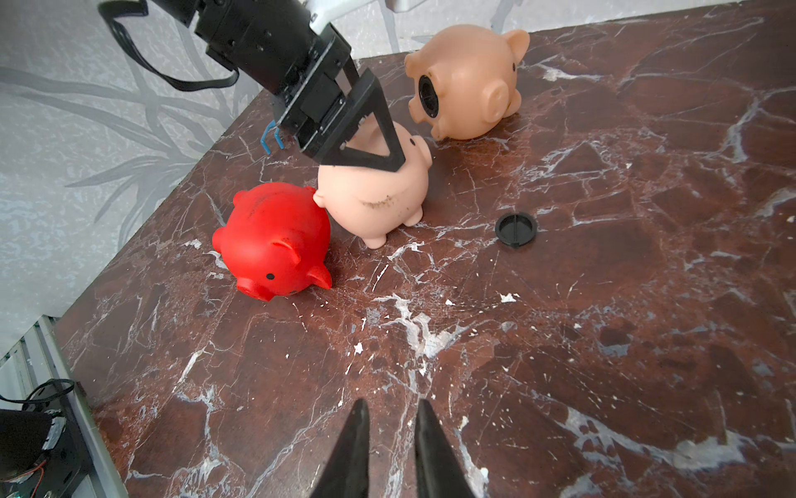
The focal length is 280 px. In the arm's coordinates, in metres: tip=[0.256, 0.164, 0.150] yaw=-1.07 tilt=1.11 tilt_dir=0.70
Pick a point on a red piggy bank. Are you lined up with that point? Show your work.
Red piggy bank: at (270, 241)
Where the gripper would land, going straight down: (461, 438)
Gap right in the image ≈ -0.142 m
Gap up in the image ≈ 0.142 m
Image right, in the arm's axes = (cos(yaw), sin(yaw)) = (cos(-1.07), sin(-1.07)) = (0.480, -0.877)
Image up, in the arm's axes = (-sin(yaw), cos(yaw)) = (0.877, 0.480)
Move = gap right × image right + gap up × image up = -0.142 × (0.480, -0.877) + 0.142 × (0.877, 0.480) = (0.056, 0.193) m
New position = tip + move = (0.256, 0.164) + (0.056, 0.193) = (0.312, 0.357) m
Distance to move = √(0.056² + 0.193²) = 0.201 m
Lined up (within 0.02 m)? 0.201 ≥ 0.02, so no
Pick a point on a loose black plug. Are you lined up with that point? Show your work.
Loose black plug: at (515, 228)
Where the gripper would land, going straight down: (461, 438)
Gap right in the image ≈ 0.073 m
Gap up in the image ≈ 0.158 m
Image right, in the arm's axes = (cos(yaw), sin(yaw)) = (cos(-1.07), sin(-1.07)) = (0.480, -0.877)
Image up, in the arm's axes = (-sin(yaw), cos(yaw)) = (0.877, 0.480)
Move = gap right × image right + gap up × image up = 0.073 × (0.480, -0.877) + 0.158 × (0.877, 0.480) = (0.174, 0.012) m
New position = tip + move = (0.256, 0.164) + (0.174, 0.012) = (0.430, 0.176) m
Distance to move = √(0.174² + 0.012²) = 0.174 m
Lined up (within 0.02 m)? 0.174 ≥ 0.02, so no
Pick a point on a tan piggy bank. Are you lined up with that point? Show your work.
Tan piggy bank: at (465, 81)
Where the gripper would land, going straight down: (461, 438)
Gap right in the image ≈ 0.056 m
Gap up in the image ≈ 0.279 m
Image right, in the arm's axes = (cos(yaw), sin(yaw)) = (cos(-1.07), sin(-1.07)) = (0.480, -0.877)
Image up, in the arm's axes = (-sin(yaw), cos(yaw)) = (0.877, 0.480)
Move = gap right × image right + gap up × image up = 0.056 × (0.480, -0.877) + 0.279 × (0.877, 0.480) = (0.272, 0.085) m
New position = tip + move = (0.256, 0.164) + (0.272, 0.085) = (0.528, 0.249) m
Distance to move = √(0.272² + 0.085²) = 0.285 m
Lined up (within 0.02 m)? 0.285 ≥ 0.02, so no
